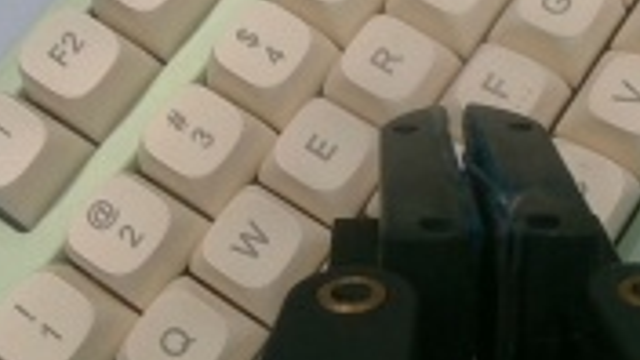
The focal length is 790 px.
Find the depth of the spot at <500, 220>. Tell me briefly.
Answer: The spot at <500, 220> sits about 84 mm away.
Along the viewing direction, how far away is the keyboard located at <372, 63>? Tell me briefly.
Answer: I'd estimate 133 mm.
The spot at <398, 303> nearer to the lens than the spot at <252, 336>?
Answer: yes
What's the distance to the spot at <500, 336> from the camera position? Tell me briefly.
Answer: About 84 mm from the camera.
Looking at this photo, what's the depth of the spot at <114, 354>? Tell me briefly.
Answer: It's roughly 125 mm from the lens.
